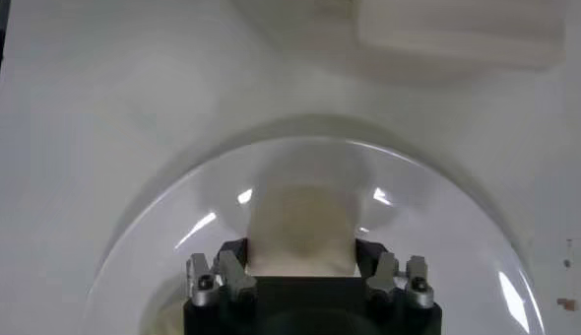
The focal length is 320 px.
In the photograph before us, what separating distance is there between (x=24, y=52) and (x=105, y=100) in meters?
0.077

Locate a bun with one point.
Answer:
(300, 229)

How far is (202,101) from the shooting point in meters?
0.250

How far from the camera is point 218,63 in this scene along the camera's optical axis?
0.254 m

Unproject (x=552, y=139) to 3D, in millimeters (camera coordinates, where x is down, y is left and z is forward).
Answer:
(-22, -206, 254)

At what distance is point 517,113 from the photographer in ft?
0.837

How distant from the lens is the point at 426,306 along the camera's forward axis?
147 mm

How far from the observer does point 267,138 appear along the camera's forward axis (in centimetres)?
24.8

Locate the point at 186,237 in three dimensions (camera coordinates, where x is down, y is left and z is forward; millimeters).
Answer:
(50, 74, 226)

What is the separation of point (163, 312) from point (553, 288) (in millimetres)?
288

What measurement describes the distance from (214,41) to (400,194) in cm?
18.4

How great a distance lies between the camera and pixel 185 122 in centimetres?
24.8

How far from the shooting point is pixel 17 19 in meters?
0.254

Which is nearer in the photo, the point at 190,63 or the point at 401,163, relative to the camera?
the point at 401,163

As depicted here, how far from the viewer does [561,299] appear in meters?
0.242

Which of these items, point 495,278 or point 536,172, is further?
point 536,172

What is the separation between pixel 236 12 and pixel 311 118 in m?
0.106
